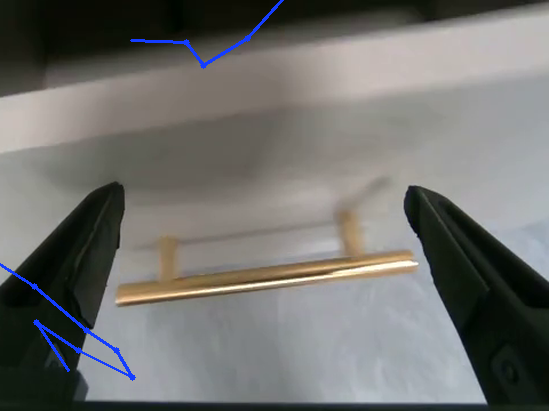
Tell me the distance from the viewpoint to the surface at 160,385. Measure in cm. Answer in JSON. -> {"value_cm": 62.1}
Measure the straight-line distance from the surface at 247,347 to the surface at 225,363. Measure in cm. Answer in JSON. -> {"value_cm": 4.6}
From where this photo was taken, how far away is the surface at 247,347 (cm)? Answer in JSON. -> {"value_cm": 63.2}
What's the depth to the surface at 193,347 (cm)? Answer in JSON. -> {"value_cm": 63.4}
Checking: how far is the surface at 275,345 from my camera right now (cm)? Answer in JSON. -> {"value_cm": 63.2}
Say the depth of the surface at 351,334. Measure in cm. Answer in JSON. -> {"value_cm": 63.5}
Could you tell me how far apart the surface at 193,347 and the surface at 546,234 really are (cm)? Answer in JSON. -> {"value_cm": 62.6}
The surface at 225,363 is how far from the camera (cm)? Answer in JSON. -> {"value_cm": 62.7}
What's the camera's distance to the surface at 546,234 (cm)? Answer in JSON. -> {"value_cm": 66.7}
